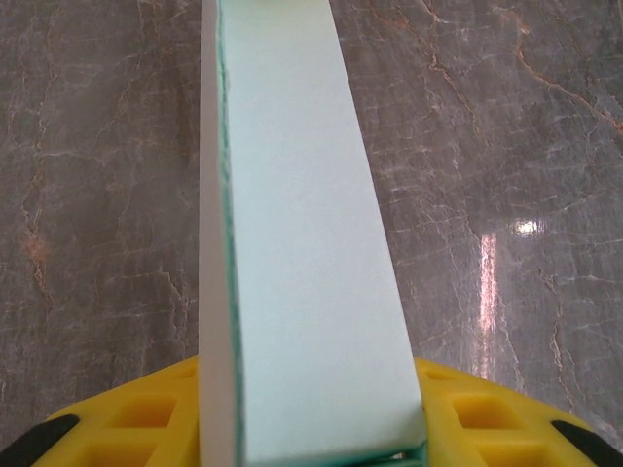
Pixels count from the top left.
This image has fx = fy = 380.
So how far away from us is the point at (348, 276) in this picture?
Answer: About 0.076 meters
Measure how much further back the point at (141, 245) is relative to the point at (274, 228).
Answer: About 0.138 meters
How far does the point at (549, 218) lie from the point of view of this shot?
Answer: About 0.228 meters
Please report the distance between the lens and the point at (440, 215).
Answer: About 0.227 meters
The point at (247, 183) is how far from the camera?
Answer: About 0.081 meters
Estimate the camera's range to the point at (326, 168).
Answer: About 0.087 meters
